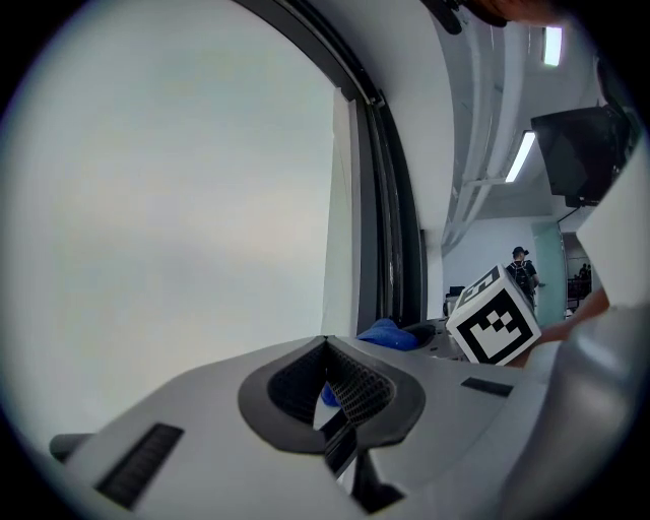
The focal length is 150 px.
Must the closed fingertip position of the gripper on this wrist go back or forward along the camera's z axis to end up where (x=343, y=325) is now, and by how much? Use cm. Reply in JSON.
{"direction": "forward", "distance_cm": 16.5}

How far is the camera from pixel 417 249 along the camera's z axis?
27.8cm

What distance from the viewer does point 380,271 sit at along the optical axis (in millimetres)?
277

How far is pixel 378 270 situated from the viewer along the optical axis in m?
0.279

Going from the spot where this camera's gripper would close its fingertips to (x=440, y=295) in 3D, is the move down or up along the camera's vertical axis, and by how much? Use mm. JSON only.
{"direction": "down", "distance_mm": 526}

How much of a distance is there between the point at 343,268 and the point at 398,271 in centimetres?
10.3

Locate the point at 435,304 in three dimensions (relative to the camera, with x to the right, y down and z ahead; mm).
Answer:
(1885, 740, 2269)

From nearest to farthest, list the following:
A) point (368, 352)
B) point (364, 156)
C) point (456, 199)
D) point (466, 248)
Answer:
point (368, 352) < point (364, 156) < point (456, 199) < point (466, 248)

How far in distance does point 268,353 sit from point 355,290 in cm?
24.2

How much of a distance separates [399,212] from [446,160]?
0.779 meters

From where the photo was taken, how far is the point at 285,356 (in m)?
0.073

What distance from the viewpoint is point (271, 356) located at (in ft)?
0.237

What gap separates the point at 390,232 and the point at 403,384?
0.878 feet

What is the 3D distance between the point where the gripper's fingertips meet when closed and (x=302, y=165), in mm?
244

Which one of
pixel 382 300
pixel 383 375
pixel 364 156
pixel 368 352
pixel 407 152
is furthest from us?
pixel 407 152

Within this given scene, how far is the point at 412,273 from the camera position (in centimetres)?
27.3

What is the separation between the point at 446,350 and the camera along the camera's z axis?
11.7 centimetres

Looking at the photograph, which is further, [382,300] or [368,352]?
[382,300]

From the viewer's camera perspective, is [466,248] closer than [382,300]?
No

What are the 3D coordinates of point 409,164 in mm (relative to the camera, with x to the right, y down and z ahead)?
(482, -560, 730)

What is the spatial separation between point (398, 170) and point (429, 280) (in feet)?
8.816

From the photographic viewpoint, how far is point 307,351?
8.1 centimetres

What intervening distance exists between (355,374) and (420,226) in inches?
77.47

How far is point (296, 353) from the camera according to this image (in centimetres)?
7.8

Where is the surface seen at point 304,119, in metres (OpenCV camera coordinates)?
(-0.042, -0.277, 0.234)

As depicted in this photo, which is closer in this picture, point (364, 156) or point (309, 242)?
point (309, 242)

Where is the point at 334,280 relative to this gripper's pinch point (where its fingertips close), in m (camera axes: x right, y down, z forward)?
(0.007, -0.020, 0.152)
